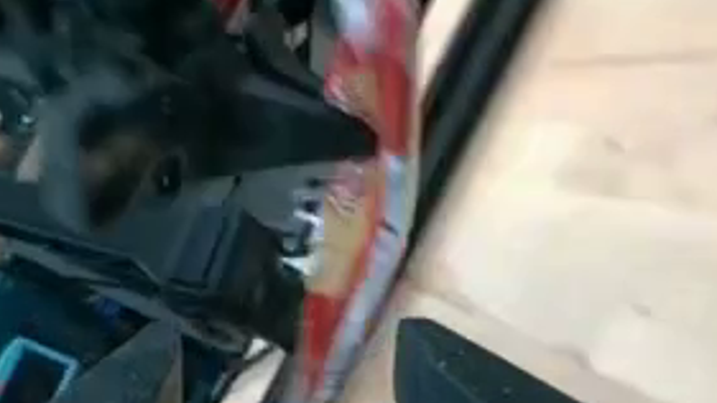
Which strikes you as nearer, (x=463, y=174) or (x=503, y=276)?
(x=503, y=276)

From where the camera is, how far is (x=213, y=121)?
1.110 feet

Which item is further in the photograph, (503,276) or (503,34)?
(503,34)

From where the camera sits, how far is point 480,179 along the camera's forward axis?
0.61m

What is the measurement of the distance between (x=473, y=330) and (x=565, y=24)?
233mm

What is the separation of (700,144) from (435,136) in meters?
0.24

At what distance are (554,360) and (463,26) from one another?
1.080 ft

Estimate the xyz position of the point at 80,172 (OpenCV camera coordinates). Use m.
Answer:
(-0.101, -0.011, 0.290)

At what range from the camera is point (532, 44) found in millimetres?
643

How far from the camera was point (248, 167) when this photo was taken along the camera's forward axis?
0.35 meters

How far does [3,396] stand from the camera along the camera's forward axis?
2.39m

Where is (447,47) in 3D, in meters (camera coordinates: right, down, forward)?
(0.070, -0.127, 0.710)

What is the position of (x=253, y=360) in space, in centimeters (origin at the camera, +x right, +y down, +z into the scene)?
(-9.8, 14.8, 76.1)

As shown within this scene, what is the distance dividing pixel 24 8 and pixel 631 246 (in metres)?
0.33

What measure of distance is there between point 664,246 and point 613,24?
0.18 meters

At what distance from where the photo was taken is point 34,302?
249.8 centimetres

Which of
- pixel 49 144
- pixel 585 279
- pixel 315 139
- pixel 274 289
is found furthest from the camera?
pixel 274 289

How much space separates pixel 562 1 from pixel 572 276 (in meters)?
0.24

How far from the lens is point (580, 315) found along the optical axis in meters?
0.47

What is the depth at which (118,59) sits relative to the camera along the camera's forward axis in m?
0.34

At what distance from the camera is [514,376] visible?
0.09 m

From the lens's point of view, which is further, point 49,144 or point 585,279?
point 585,279

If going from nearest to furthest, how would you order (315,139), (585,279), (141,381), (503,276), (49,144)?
(141,381), (49,144), (315,139), (585,279), (503,276)
